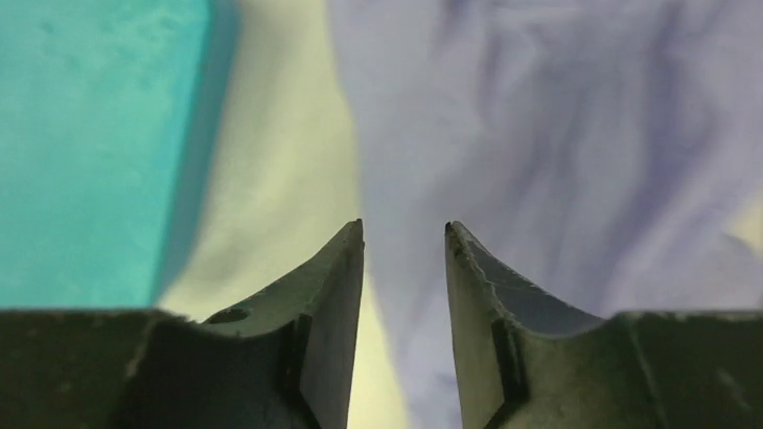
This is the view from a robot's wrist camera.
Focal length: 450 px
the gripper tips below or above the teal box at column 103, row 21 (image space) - Below.
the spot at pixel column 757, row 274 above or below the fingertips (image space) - Below.
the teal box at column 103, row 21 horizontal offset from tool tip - Left 12.7 centimetres.
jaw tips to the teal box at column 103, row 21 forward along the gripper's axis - 9.0 centimetres.
